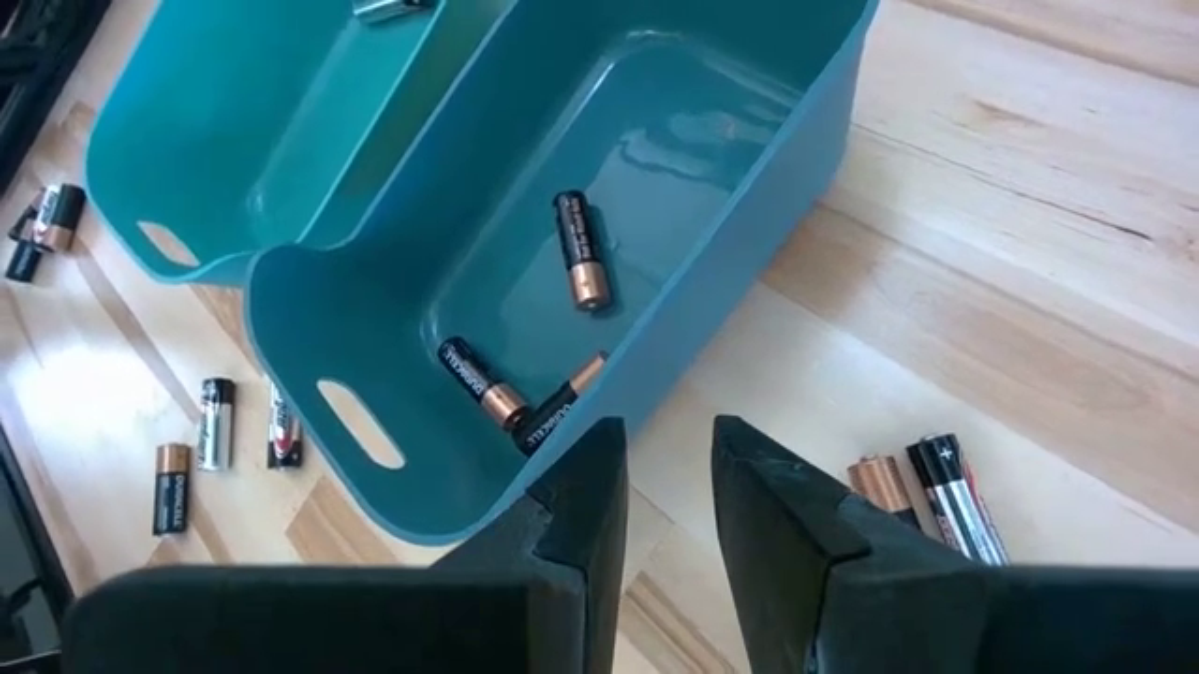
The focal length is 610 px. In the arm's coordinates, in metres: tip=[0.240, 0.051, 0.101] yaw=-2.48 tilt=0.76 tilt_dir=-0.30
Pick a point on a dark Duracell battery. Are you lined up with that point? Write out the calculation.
Dark Duracell battery: at (493, 394)
Where the gripper would land, going straight down: (790, 466)
Offset right in the picture ~ -0.108 m
Offset up in the picture ~ 0.029 m
Picture right, in the arm's axes = (cos(yaw), sin(yaw)) = (cos(-2.48), sin(-2.48)) = (-0.789, -0.614)
Picture up, in the arm's axes = (-sin(yaw), cos(yaw)) = (0.614, -0.789)
Move = offset right * picture right + offset up * picture up = -0.108 * (-0.789, -0.614) + 0.029 * (0.614, -0.789) = (0.103, 0.043) m
Goal = tip + move = (0.240, 0.051) + (0.103, 0.043) = (0.343, 0.094) m
Length of the move = sqrt(0.103**2 + 0.043**2) = 0.112 m
Lined up (within 0.02 m)? 0.112 >= 0.02, so no
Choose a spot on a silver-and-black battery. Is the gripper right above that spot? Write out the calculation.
Silver-and-black battery: at (214, 448)
Where the gripper would land, going straight down: (790, 466)
Offset right in the picture ~ -0.291 m
Offset up in the picture ~ 0.011 m
Picture right, in the arm's axes = (cos(yaw), sin(yaw)) = (cos(-2.48), sin(-2.48)) = (-0.789, -0.614)
Picture up, in the arm's axes = (-sin(yaw), cos(yaw)) = (0.614, -0.789)
Move = offset right * picture right + offset up * picture up = -0.291 * (-0.789, -0.614) + 0.011 * (0.614, -0.789) = (0.236, 0.170) m
Goal = tip + move = (0.240, 0.051) + (0.236, 0.170) = (0.476, 0.221) m
Length of the move = sqrt(0.236**2 + 0.170**2) = 0.291 m
Lined up (within 0.02 m)? 0.291 >= 0.02, so no
